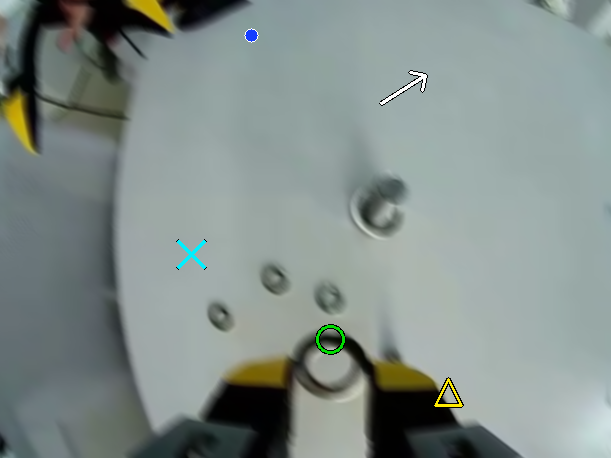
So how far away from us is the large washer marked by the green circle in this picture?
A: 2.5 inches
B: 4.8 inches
B
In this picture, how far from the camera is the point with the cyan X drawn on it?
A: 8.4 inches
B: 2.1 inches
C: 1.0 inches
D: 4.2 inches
A
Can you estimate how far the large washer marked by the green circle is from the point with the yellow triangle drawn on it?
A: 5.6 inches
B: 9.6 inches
A
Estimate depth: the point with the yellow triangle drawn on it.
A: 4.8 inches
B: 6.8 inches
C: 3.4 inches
B
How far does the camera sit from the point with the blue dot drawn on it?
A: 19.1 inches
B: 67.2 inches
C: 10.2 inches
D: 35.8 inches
C
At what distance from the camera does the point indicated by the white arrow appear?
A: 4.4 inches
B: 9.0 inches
B
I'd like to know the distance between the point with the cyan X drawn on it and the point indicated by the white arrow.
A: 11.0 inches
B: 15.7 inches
A
